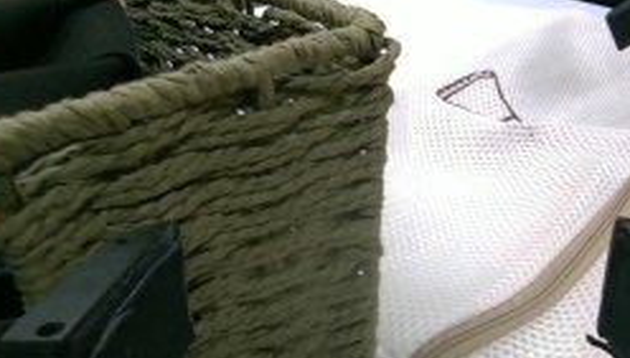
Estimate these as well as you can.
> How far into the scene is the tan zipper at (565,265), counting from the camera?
Roughly 229 millimeters.
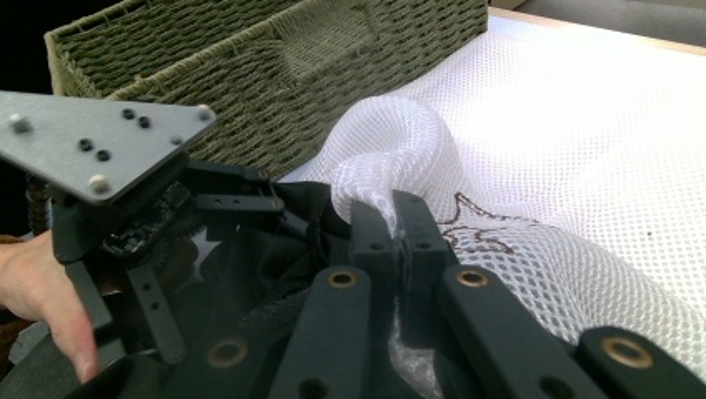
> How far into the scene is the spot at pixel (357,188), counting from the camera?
Roughly 116 millimeters.
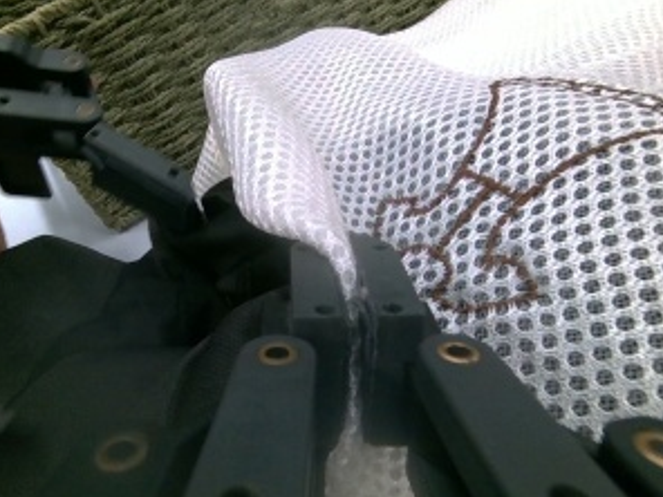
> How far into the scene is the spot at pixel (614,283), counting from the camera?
Roughly 90 millimeters.
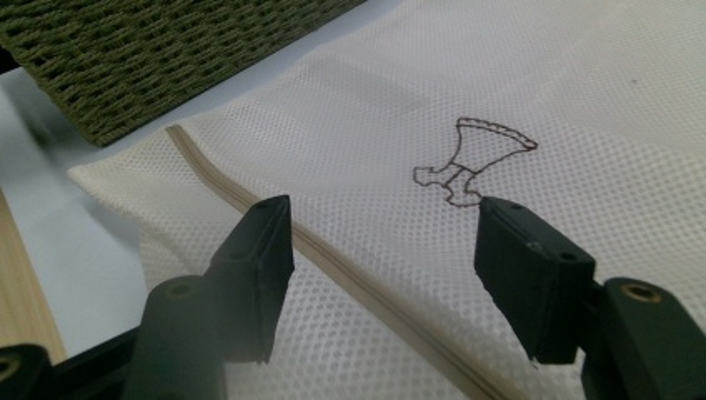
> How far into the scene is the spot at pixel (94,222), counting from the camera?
Roughly 236 millimeters.
